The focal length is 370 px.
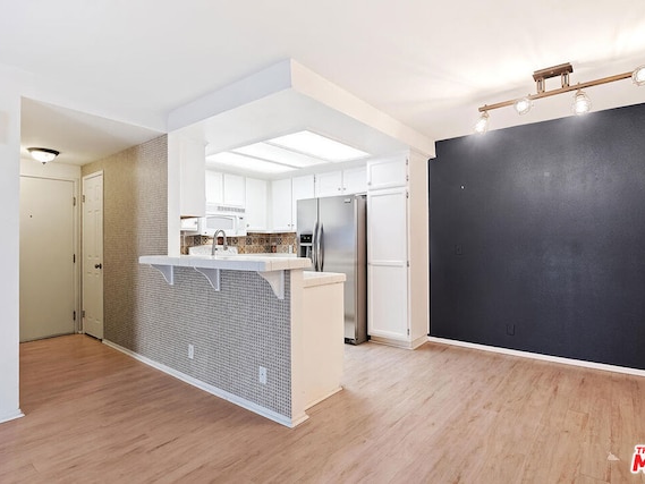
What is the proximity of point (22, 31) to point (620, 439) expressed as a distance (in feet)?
14.1

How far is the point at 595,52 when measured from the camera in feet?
7.96

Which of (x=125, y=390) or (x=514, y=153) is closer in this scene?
(x=125, y=390)

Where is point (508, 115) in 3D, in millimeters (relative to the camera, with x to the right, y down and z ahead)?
(1792, -1224, 3531)

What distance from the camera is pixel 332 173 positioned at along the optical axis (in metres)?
5.11

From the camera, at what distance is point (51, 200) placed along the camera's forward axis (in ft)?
15.6

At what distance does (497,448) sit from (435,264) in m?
2.52

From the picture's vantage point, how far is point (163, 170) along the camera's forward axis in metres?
3.59

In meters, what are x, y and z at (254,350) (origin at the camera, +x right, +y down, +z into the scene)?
(-0.49, 0.78, 2.62)

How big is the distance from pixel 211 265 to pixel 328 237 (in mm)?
2242

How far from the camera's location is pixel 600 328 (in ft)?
11.2

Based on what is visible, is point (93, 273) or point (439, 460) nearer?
point (439, 460)

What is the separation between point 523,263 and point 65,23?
4213mm

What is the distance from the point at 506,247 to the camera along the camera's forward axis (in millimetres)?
3923

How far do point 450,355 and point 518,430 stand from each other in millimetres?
1573

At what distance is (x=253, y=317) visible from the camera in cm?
263

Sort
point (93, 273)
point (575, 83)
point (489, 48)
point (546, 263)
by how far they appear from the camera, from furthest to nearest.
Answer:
point (93, 273), point (546, 263), point (575, 83), point (489, 48)

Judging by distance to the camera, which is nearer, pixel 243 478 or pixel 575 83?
pixel 243 478

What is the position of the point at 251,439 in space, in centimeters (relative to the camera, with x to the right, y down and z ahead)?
(-44, 121, 224)

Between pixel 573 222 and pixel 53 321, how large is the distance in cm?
617

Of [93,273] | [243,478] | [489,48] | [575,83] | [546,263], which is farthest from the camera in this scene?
[93,273]

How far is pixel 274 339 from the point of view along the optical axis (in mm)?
2475

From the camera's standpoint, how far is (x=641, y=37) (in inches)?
88.6
